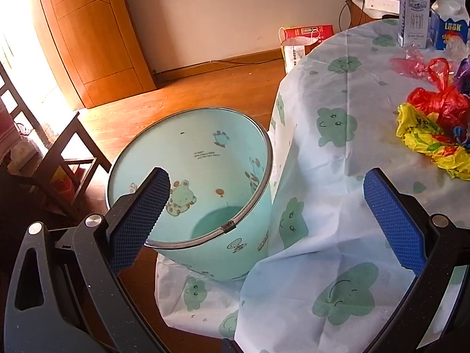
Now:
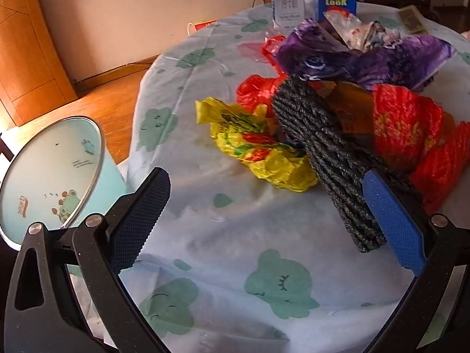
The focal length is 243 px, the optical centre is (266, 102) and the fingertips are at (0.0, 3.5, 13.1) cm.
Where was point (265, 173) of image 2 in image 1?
[454, 164]
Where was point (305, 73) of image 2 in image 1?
out of view
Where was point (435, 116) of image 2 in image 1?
out of view
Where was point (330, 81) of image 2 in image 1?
out of view
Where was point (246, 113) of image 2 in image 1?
[428, 119]
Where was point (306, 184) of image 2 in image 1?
out of view
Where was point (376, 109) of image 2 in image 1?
out of view
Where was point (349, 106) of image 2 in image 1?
out of view
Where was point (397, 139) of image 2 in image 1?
out of view
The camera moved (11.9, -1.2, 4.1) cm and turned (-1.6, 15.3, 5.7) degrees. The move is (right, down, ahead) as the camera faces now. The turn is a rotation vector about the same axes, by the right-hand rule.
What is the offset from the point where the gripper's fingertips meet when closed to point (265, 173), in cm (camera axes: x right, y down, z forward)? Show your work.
Same point in image 1: (454, 164)
Lens distortion: too large to triangulate
Estimated depth ≈ 15.5 cm
Right of the camera = (x − centre x) × depth ÷ focal length = (265 − 266) × 15.5 ÷ 243 = -0.1 cm
Down from the camera = (y − centre y) × depth ÷ focal length = (173 − 102) × 15.5 ÷ 243 = 4.5 cm
From the fingertips = (right, down, depth) − fingertips = (-0.1, 4.5, 15.5) − (0.0, 3.5, 13.1) = (-0.1, 1.0, 2.4) cm
If I closed now, would that point be between the fingertips? no
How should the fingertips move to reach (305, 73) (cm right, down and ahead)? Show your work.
Same point in image 1: out of view, so can't triangulate
Estimated depth ≈ 18.0 cm
Right of the camera = (x − centre x) × depth ÷ focal length = (305 − 266) × 18.0 ÷ 243 = 2.9 cm
Down from the camera = (y − centre y) × depth ÷ focal length = (73 − 102) × 18.0 ÷ 243 = -2.1 cm
From the fingertips = (right, down, depth) − fingertips = (2.9, -2.1, 18.0) − (0.0, 3.5, 13.1) = (2.9, -5.6, 4.9) cm
If I closed now, would that point be between the fingertips? no
